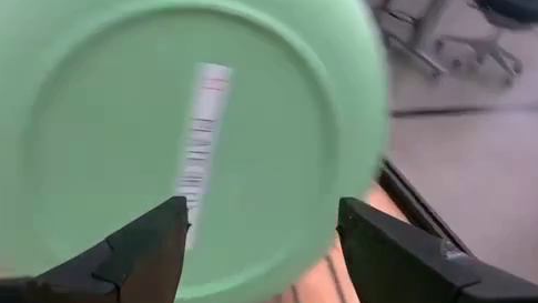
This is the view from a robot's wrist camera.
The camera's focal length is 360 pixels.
The green plate near <151, 73> is the target. How far do I shift sideways and vertically to align? (Unit: centimetres) Leave out the unit. Positive means right and down.
=> [-4.5, -3.1]
Say the depth of the green plate near <151, 73>. (Unit: centimetres) Leave out the unit.
=> 15.5
